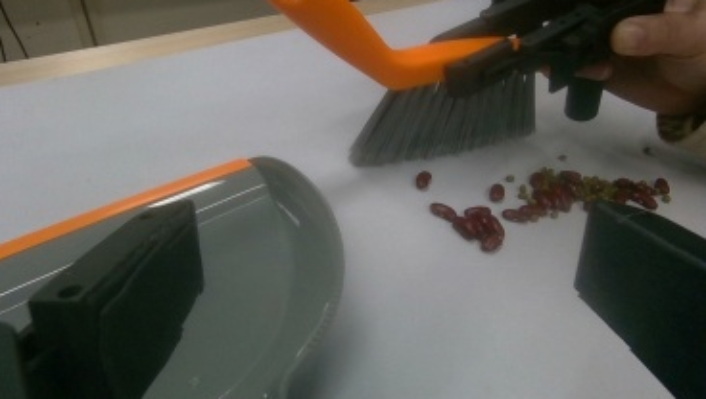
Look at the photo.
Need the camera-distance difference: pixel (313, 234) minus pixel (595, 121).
-146 millimetres
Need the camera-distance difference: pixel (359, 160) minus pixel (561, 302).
67 millimetres
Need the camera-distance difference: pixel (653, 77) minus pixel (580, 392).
96 millimetres
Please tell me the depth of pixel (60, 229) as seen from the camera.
202 millimetres
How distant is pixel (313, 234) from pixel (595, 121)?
282 millimetres
